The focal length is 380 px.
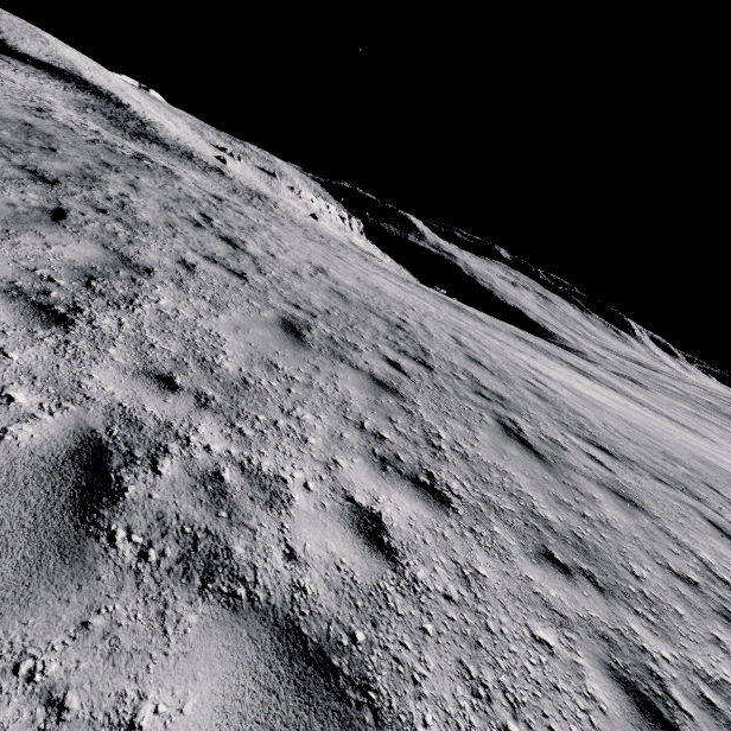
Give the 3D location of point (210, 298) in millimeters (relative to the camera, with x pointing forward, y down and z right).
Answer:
(5879, -1031, -2382)

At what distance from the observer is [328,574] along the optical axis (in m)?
2.43

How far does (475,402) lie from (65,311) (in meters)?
6.05

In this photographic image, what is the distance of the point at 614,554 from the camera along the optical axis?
426cm

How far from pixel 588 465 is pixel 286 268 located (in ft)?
26.5

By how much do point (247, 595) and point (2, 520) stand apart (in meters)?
1.27

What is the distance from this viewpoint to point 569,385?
50.5ft

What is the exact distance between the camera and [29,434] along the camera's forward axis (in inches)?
95.0

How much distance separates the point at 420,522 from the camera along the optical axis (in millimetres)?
3323

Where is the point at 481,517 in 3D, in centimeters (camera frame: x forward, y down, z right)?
(380, 154, 117)

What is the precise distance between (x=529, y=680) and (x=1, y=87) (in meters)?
24.5

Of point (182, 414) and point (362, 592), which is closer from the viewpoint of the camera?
point (362, 592)

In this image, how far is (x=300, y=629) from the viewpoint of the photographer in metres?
2.05

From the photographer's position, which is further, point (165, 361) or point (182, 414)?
point (165, 361)

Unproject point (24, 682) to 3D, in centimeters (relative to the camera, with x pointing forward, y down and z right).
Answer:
(143, 120, -129)

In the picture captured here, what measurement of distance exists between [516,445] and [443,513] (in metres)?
2.87

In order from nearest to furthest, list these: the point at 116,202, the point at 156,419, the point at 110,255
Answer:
1. the point at 156,419
2. the point at 110,255
3. the point at 116,202

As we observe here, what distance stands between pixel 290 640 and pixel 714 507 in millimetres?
9492

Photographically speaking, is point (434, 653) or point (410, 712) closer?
point (410, 712)

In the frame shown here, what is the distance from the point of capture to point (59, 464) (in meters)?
2.32

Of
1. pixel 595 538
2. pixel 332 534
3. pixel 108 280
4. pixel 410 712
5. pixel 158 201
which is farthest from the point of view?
pixel 158 201

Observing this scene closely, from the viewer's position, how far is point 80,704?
4.73ft

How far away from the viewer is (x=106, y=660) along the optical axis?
1.59 metres
